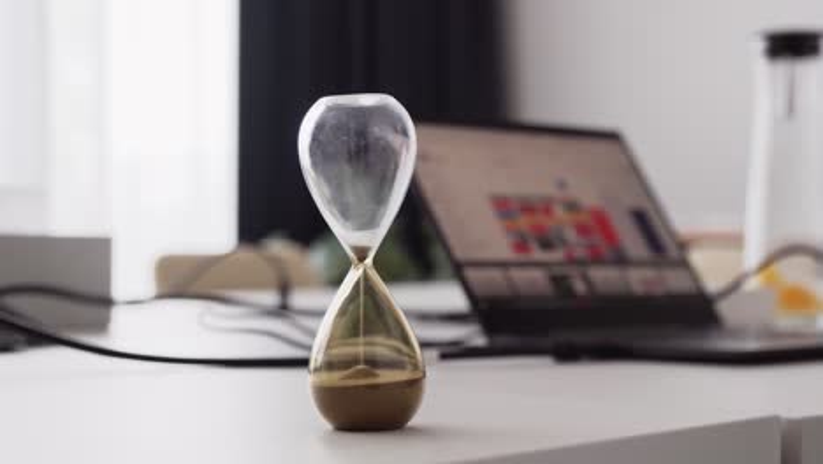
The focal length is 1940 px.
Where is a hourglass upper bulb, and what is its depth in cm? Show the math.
Location: (357, 166)
Endpoints: (356, 95), (361, 261)
Size in the image = sqrt((361 - 356)**2 + (261 - 95)**2) = 166 px
True size ~ 8.3 cm
Distance = focal length * true size / size in the image = 1940 * 8.3 / 166 = 97.0 cm
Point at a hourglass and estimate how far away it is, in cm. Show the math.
Location: (361, 222)
Endpoints: (354, 95), (368, 429)
Size in the image = sqrt((368 - 354)**2 + (429 - 95)**2) = 334 px
True size ~ 16.7 cm
Distance = focal length * true size / size in the image = 1940 * 16.7 / 334 = 97.0 cm
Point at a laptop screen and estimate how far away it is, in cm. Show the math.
Location: (547, 217)
Endpoints: (417, 167), (699, 283)
Size in the image = sqrt((699 - 417)**2 + (283 - 167)**2) = 305 px
True size ~ 25.7 cm
Distance = focal length * true size / size in the image = 1940 * 25.7 / 305 = 163.5 cm
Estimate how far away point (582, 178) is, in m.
1.71
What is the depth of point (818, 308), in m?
1.84
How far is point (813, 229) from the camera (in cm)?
190.3
